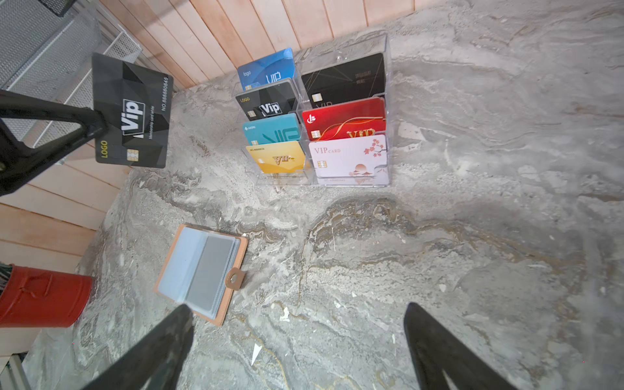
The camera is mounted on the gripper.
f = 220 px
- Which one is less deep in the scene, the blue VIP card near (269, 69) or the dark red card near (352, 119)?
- The dark red card is closest.
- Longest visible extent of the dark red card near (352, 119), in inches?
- I'd put the dark red card near (352, 119) at 3 in.
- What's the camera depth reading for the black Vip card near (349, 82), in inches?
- 9 in from the camera.
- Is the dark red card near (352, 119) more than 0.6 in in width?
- yes
